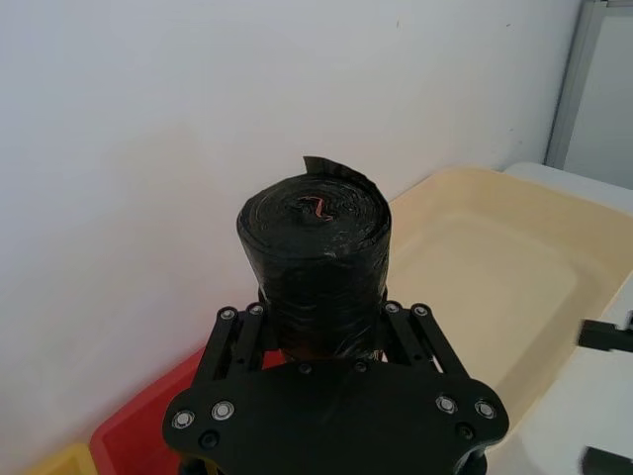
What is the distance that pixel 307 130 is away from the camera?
0.375 meters

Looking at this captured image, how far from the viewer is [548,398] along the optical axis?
0.355 metres

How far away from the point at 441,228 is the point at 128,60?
0.444m

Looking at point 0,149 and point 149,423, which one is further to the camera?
point 149,423

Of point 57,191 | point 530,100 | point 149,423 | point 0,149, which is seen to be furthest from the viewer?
point 530,100

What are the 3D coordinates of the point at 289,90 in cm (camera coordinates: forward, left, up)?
(34.4, 2.5, 13.4)

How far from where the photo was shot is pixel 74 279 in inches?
11.43

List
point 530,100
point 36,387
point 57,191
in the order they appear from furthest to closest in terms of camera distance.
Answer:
point 530,100 → point 36,387 → point 57,191

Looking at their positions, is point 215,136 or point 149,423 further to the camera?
point 149,423

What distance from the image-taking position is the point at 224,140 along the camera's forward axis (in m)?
0.323

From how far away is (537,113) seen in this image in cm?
68.9

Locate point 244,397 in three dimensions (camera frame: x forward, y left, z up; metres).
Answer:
(0.103, 0.019, -0.041)

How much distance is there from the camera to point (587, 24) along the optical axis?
0.644 meters

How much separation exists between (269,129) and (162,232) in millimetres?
128

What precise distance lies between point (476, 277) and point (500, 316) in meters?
0.063

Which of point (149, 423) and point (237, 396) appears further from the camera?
point (149, 423)

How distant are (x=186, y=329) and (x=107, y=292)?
0.089 meters

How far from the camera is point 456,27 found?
45.6 cm

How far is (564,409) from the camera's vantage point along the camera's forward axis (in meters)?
0.346

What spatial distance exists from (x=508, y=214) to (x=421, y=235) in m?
0.119

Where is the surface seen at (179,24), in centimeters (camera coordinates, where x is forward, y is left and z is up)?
(26.6, 9.4, 15.0)

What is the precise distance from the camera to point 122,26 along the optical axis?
0.245 meters

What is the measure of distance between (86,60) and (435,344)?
26.0 centimetres
